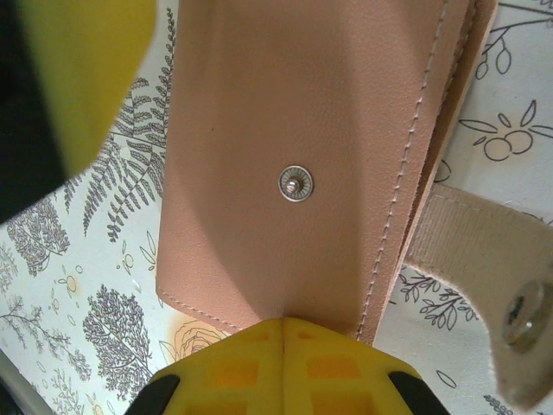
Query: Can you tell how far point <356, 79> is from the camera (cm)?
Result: 7.0cm.
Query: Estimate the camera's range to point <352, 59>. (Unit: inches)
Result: Looks like 2.8in.
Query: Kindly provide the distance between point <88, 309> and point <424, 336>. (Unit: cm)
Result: Roughly 16.4cm.
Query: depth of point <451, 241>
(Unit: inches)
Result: Its depth is about 3.0in.
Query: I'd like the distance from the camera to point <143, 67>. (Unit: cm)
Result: 12.8cm from the camera.
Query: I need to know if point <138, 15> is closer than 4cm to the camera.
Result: Nope.
